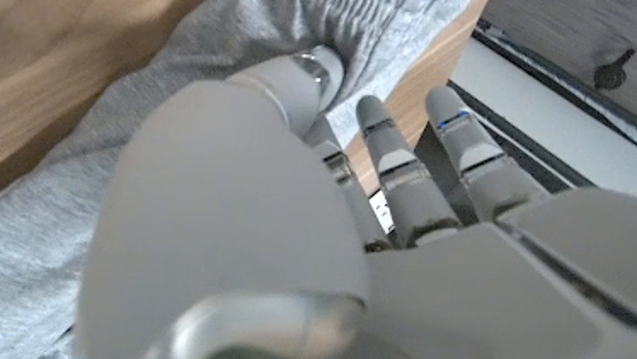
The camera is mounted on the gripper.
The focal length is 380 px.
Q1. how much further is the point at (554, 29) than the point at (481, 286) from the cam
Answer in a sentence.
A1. I'd say 1.459 meters.

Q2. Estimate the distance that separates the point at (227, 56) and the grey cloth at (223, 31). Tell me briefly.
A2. About 0.008 meters apart.

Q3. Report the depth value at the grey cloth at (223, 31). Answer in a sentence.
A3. It's roughly 0.133 meters from the lens.

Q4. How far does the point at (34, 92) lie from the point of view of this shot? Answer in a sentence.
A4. The camera is 0.113 meters from the point at (34, 92).

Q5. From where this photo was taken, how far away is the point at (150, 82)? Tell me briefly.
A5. Depth: 0.129 meters.

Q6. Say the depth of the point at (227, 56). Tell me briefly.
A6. Around 0.136 meters.

